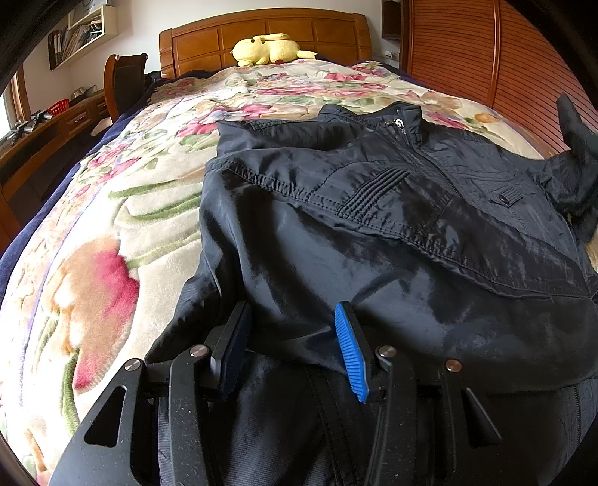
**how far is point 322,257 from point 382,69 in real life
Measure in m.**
Looks like 1.465 m.

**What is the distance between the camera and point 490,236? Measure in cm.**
Looks like 15.0 cm.

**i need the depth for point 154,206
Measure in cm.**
It's about 19.9 cm away.

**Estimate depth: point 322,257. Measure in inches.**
Roughly 4.9 in from the viewpoint.

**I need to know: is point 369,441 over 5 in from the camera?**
No.

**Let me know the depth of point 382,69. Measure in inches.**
Roughly 38.5 in.

